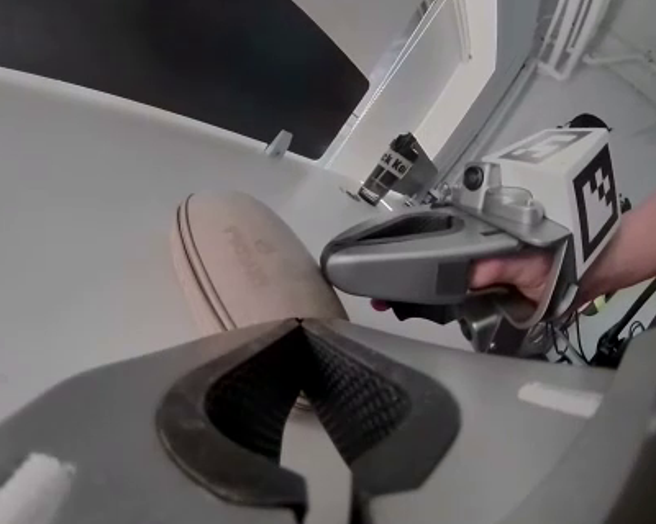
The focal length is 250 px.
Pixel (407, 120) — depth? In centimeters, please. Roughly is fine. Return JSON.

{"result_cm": 127}

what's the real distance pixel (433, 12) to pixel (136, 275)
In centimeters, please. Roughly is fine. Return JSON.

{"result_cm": 134}

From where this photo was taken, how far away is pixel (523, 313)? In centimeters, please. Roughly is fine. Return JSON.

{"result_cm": 14}

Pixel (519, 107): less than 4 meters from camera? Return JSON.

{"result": true}

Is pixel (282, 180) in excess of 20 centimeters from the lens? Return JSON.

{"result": true}

